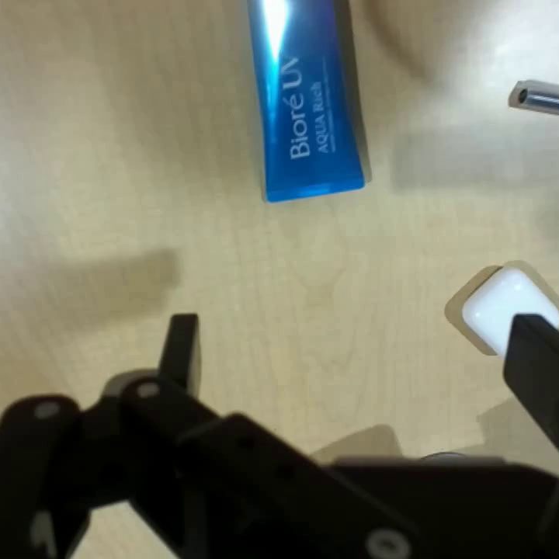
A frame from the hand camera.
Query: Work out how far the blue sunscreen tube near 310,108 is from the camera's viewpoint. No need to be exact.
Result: Around 0.29 m
